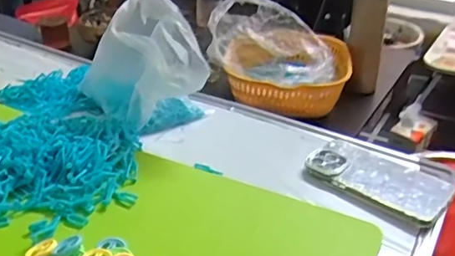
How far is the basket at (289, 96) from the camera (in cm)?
98.6
